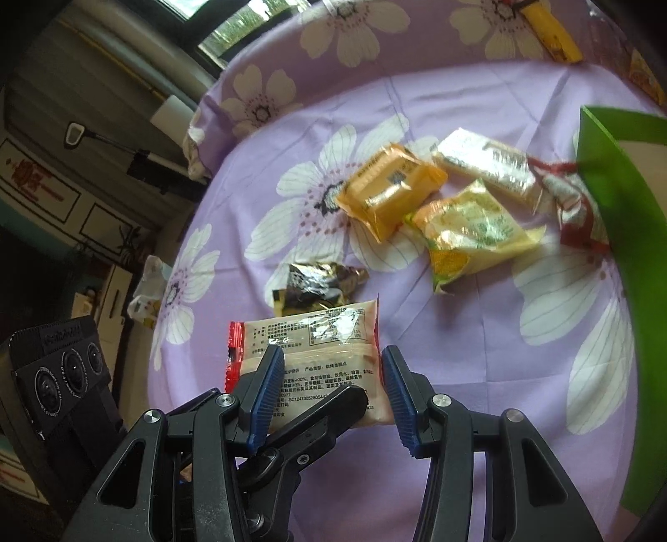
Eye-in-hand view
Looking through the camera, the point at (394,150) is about 8 inches away.
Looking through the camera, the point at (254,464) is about 3 inches away.
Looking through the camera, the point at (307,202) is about 12 inches away.
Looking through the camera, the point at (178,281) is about 16 inches away.
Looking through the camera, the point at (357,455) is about 6 inches away.
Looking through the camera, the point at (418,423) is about 3 inches away.
